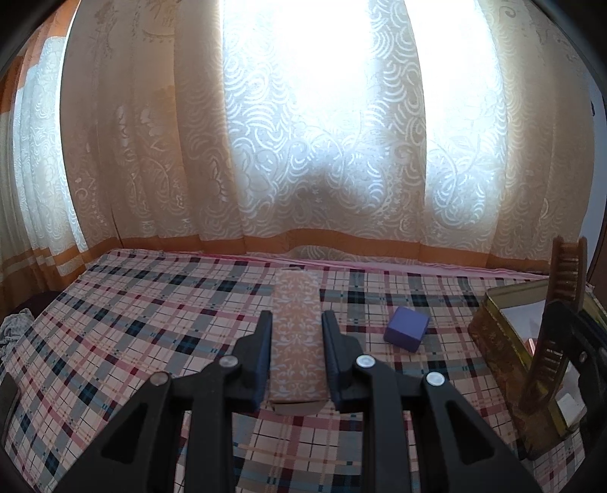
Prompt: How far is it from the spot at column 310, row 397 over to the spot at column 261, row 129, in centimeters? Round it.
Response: 29cm.

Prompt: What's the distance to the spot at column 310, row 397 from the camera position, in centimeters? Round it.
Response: 8cm.

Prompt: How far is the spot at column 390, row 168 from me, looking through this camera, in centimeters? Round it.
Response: 26cm.

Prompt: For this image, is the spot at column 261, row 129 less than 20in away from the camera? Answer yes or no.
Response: Yes.

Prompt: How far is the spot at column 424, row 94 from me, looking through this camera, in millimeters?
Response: 208mm.

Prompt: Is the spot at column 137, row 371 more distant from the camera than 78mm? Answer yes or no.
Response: Yes.

